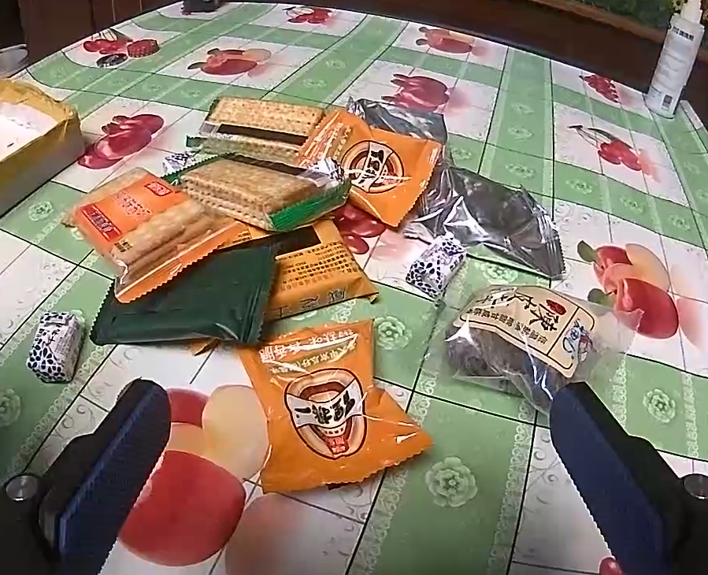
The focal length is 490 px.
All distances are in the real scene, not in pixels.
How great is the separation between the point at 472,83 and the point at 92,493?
1.674 feet

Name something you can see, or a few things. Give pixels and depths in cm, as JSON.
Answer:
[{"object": "small blue-white candy", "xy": [54, 344], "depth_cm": 19.7}, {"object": "orange pouch", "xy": [330, 407], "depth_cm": 19.0}, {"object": "white spray bottle", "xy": [676, 61], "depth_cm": 44.4}]

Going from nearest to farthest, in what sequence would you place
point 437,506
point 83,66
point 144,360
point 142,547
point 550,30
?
point 142,547 → point 437,506 → point 144,360 → point 83,66 → point 550,30

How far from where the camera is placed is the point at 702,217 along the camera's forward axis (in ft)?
1.14

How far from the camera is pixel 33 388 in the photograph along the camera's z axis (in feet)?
0.64

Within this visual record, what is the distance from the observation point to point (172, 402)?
20.4cm

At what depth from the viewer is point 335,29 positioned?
0.57 m

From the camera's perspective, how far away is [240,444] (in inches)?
7.67

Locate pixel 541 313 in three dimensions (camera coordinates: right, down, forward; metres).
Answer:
(0.082, 0.012, 0.202)

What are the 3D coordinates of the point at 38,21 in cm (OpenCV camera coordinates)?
(-114.5, -92.6, 127.6)

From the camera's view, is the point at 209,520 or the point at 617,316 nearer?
the point at 209,520

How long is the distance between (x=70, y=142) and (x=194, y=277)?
0.639 feet

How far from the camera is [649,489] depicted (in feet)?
0.22

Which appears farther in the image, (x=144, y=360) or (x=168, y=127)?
(x=168, y=127)

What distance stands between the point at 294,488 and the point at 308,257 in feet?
0.40

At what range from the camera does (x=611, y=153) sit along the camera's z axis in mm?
403

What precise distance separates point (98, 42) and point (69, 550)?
24.83 inches

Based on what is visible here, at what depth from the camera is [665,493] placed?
6.7 cm
